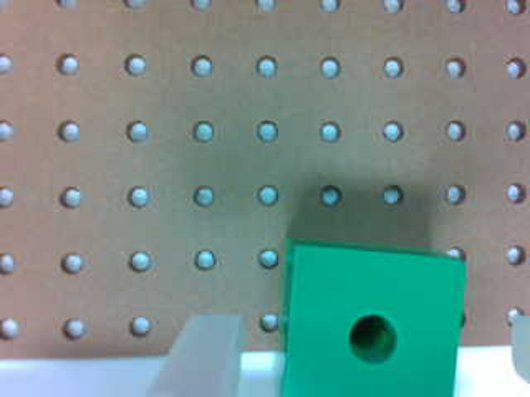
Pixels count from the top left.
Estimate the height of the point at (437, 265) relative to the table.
approx. 3.2 centimetres
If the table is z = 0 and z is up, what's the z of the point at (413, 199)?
approx. 0.0 centimetres
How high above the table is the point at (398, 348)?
approx. 3.2 centimetres
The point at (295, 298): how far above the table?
approx. 3.2 centimetres
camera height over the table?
approx. 17.8 centimetres
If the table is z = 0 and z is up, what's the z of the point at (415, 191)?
approx. 0.0 centimetres
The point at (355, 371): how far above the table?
approx. 3.2 centimetres
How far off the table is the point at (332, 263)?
approx. 3.2 centimetres
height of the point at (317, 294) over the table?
approx. 3.2 centimetres
